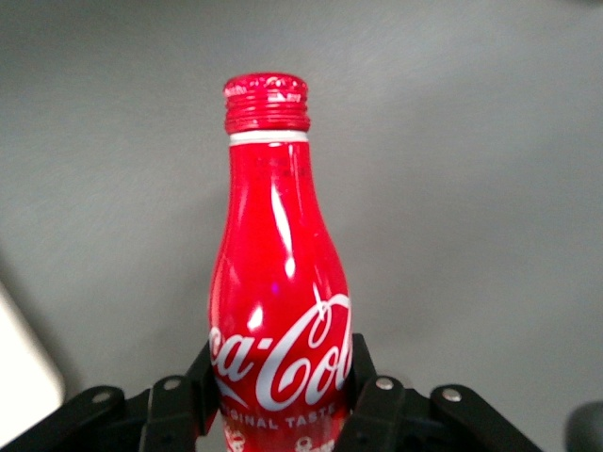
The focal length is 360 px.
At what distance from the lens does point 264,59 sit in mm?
265

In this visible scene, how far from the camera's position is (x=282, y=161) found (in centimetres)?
11.5

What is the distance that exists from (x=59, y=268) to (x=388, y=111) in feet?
0.919

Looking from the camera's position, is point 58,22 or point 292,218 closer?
point 292,218

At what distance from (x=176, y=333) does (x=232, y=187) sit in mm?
215

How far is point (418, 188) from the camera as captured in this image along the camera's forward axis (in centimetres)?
29.8

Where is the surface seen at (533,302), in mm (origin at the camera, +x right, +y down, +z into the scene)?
(210, 70, 331)

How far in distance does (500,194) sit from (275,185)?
262 mm

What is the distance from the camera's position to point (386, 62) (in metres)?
0.277

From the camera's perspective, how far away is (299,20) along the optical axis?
264 mm

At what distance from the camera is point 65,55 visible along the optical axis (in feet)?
0.815

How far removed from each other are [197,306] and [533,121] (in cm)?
31.7

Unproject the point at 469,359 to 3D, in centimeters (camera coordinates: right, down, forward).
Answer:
(15.2, 12.3, 33.4)

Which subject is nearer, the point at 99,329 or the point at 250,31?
the point at 250,31

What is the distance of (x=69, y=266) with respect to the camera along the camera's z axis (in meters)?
0.274

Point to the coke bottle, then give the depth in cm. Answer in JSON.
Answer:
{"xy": [278, 282], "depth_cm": 11.1}

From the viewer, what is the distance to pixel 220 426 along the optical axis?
31.5 centimetres

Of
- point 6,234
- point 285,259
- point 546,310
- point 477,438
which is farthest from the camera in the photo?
point 546,310
